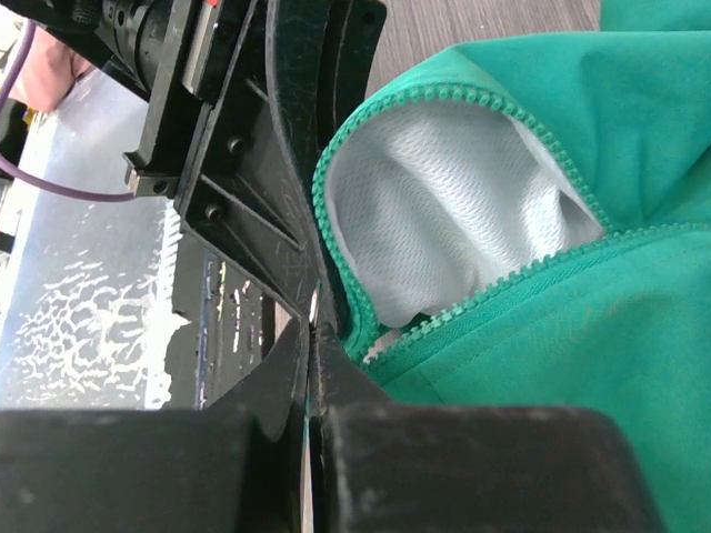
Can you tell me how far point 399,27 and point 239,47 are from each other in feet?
0.816

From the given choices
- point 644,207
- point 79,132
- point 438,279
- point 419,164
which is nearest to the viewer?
point 419,164

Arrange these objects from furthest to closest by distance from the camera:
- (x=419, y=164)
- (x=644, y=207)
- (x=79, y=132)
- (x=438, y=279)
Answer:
(x=79, y=132)
(x=644, y=207)
(x=438, y=279)
(x=419, y=164)

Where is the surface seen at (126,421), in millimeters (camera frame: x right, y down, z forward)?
(-16, 11, 33)

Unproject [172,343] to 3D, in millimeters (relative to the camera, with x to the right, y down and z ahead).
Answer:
(-148, 63, 378)

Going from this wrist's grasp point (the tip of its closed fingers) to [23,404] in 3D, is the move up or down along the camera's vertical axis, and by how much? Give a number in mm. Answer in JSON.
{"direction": "down", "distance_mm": 129}

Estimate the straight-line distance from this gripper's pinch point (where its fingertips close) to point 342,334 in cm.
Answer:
1.8

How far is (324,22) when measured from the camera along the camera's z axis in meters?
0.156

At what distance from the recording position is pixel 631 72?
174 millimetres

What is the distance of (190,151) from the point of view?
17.9 centimetres

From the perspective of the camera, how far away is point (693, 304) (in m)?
0.157

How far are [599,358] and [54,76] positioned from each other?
2.911 feet

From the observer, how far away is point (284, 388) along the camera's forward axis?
3.51 inches

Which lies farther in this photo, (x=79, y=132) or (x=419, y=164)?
(x=79, y=132)

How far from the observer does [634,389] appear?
0.150m

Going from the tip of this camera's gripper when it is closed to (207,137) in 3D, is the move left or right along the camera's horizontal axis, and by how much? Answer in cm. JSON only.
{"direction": "left", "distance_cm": 3.9}

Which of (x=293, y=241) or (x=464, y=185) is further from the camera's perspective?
(x=293, y=241)

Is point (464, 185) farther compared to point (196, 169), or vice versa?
point (196, 169)

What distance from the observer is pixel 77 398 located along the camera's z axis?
0.429 metres

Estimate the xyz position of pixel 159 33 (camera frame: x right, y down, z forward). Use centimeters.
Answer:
(-7.6, -9.0, 18.0)

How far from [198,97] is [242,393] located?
11.5 cm

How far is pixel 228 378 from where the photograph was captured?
33.3cm

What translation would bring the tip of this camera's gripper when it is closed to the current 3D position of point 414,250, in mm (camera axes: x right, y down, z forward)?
(34, -25, 12)

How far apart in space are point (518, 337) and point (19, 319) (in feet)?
2.078

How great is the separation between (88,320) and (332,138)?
412 mm

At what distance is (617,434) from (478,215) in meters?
0.124

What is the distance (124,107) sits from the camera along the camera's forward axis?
610 mm
